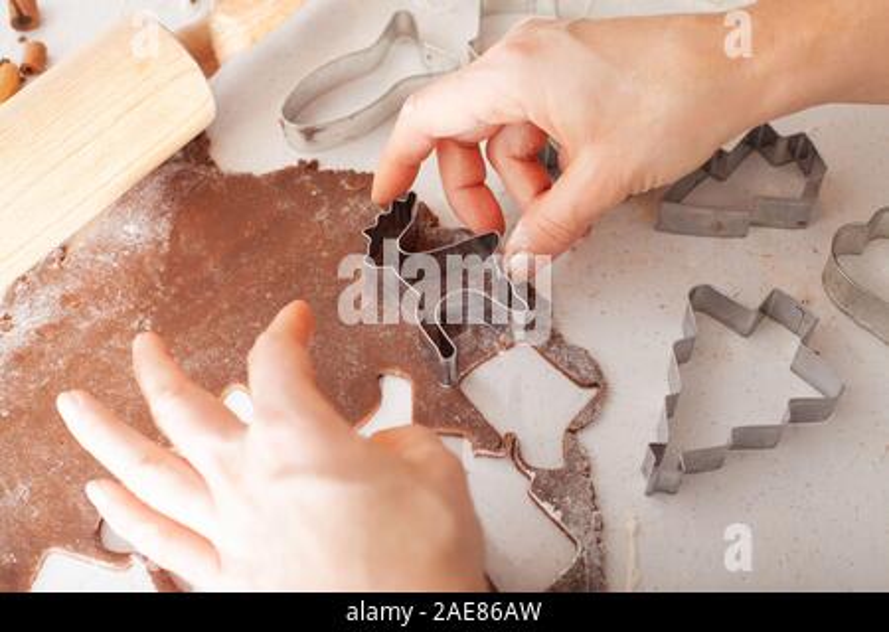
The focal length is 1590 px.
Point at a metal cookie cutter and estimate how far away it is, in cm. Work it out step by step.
Pixel: (739, 437)
Opposite edges: (646, 492), (805, 309)
Size in pixels = sqrt((805 - 646)**2 + (492 - 309)**2) = 242 px
Actual size ~ 6.8 cm
Depth = focal length * actual size / size in pixels = 1590 * 6.8 / 242 = 44.7 cm
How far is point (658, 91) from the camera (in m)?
0.427
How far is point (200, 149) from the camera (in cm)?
49.9
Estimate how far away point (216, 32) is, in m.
0.517
